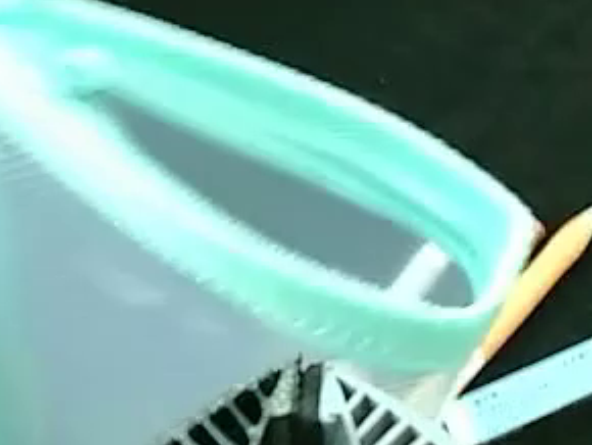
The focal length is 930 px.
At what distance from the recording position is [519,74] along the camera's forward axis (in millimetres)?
345

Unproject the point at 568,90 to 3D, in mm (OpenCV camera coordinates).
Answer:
(101, -49, 340)

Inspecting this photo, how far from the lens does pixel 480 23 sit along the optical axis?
1.163 feet

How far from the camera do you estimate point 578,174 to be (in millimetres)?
329

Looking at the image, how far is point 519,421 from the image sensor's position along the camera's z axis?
304mm

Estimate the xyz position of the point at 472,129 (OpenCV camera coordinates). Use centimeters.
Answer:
(6.5, -3.4, 34.1)

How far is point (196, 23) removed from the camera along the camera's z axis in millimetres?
374

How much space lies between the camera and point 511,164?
334mm

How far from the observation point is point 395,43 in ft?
1.17

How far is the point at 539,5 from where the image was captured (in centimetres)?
35.3

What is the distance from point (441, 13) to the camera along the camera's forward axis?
0.36 meters
